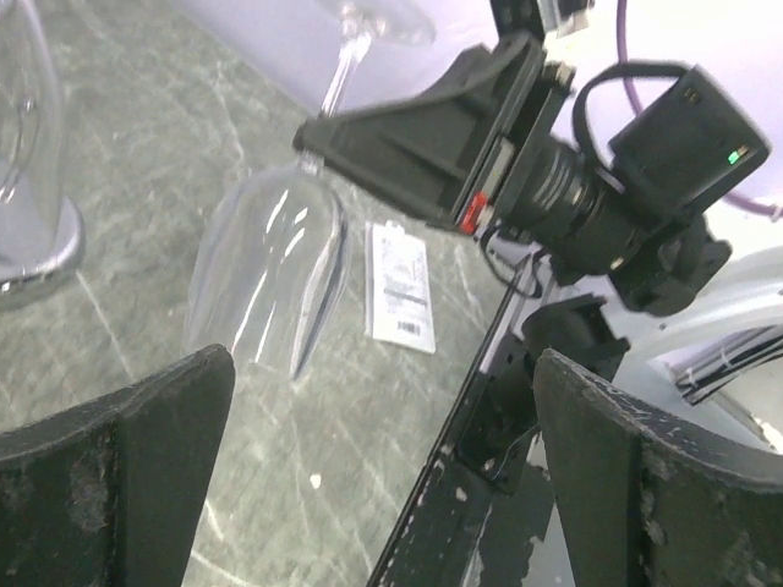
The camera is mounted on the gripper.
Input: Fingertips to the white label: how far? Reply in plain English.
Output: Looks like 0.436 m.
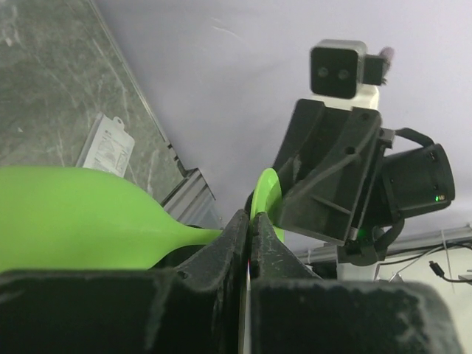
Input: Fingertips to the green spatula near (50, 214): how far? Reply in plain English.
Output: Looks like 0.101 m.
